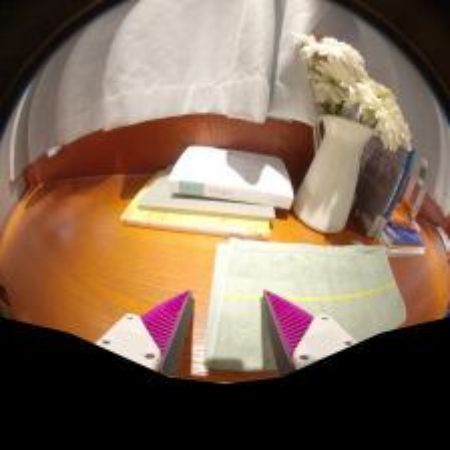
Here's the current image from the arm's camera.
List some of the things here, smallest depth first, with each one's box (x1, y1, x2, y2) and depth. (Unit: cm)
- green towel: [205, 239, 406, 372], 20.5 cm
- white vase: [293, 115, 374, 233], 27.3 cm
- yellow book: [121, 171, 271, 241], 29.0 cm
- white book: [169, 147, 293, 209], 31.0 cm
- gray book: [139, 167, 275, 221], 32.1 cm

